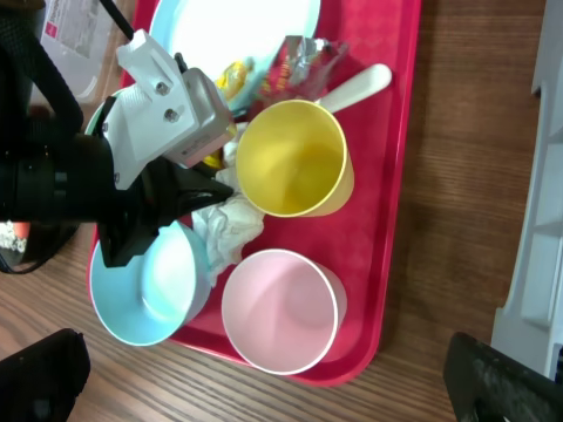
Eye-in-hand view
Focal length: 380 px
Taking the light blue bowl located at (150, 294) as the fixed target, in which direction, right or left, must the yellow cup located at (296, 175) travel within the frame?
Left.
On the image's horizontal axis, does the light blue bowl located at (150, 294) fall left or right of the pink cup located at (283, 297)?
Left.
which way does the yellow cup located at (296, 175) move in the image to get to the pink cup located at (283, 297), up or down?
Down.
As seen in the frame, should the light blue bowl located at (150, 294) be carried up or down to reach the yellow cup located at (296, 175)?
Up.
